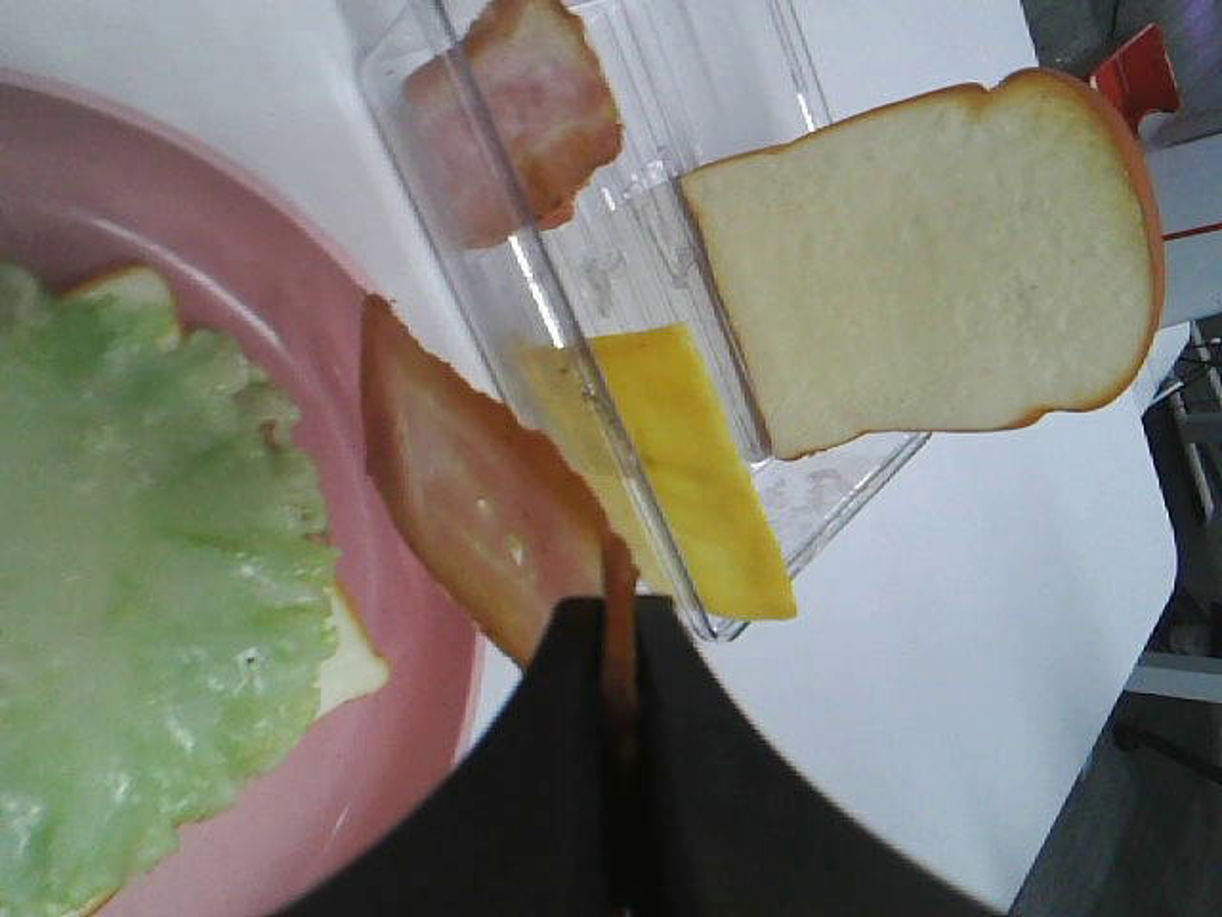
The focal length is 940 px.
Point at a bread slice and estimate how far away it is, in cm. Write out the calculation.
Position in the image: (940, 262)
Opposite edges: (734, 333), (1155, 208)
Size in pixels = sqrt((1155 - 734)^2 + (333 - 208)^2) = 439 px
Actual size: about 13.3 cm
Depth = focal length * actual size / size in pixels = 940 * 13.3 / 439 = 28.5 cm
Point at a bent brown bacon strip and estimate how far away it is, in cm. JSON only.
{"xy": [537, 71], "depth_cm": 20.2}
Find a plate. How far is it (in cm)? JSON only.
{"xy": [107, 190], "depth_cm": 19.6}
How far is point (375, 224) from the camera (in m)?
0.257
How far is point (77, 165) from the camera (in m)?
0.191
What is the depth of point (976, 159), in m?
0.263
